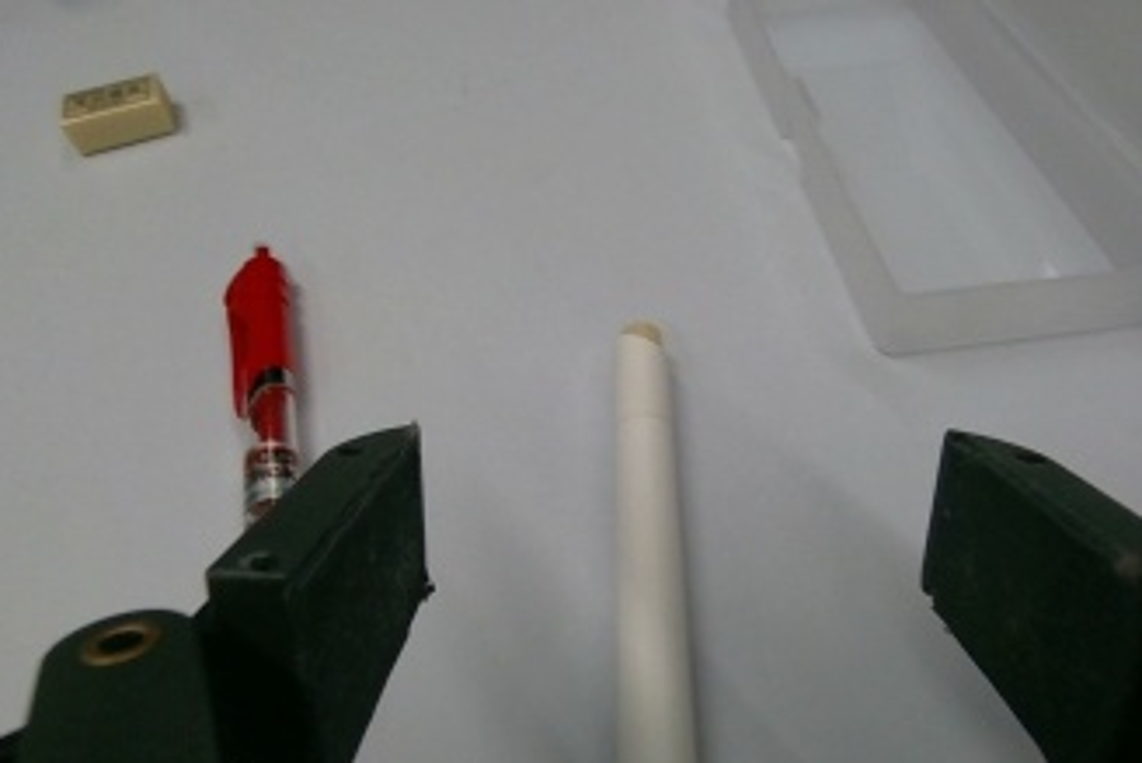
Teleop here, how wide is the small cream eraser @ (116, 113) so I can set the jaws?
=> Around 2.1 centimeters across.
